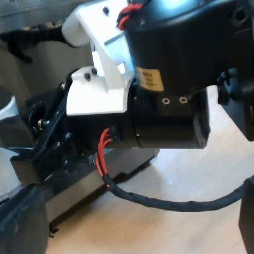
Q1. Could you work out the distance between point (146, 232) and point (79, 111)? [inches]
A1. 7.8

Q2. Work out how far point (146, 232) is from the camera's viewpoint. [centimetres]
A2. 37.5

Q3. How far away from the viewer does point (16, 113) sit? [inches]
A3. 13.0

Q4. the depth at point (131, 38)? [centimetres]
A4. 19.5

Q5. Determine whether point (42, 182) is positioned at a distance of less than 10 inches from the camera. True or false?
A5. true

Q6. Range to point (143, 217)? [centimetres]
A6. 39.3

